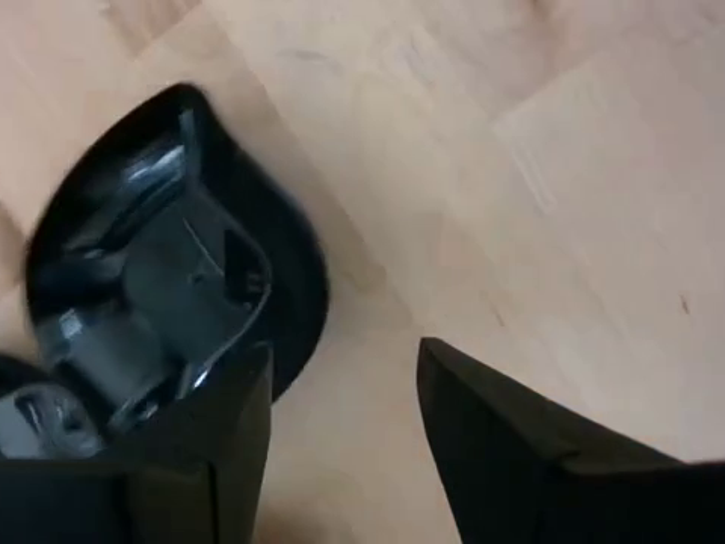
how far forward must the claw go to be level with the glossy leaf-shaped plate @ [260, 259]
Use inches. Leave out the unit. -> 1.9
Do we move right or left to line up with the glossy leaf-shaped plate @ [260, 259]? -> left
